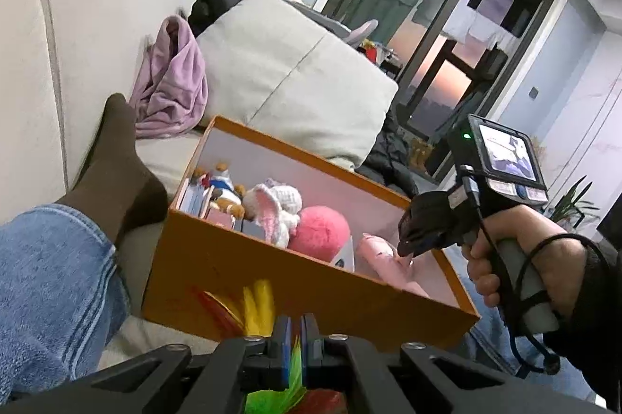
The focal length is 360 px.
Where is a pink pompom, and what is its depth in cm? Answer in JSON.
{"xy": [323, 231], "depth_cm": 38.9}
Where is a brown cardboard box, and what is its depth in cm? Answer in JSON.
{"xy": [197, 254], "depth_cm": 23.0}
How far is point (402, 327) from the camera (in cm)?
28.2
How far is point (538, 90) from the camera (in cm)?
245.1
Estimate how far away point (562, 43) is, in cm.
221.4
